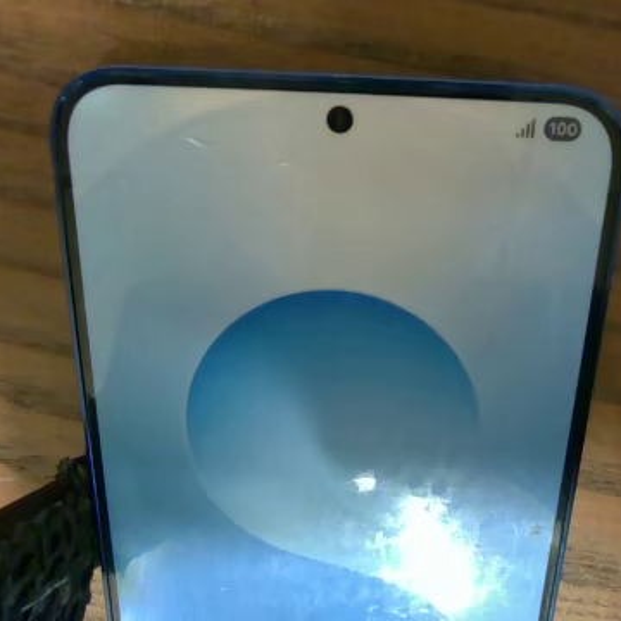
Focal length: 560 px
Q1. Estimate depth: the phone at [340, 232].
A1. Its depth is about 2.9 inches.

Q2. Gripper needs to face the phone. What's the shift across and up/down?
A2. It needs 0.1 inches left and 1.9 inches up.

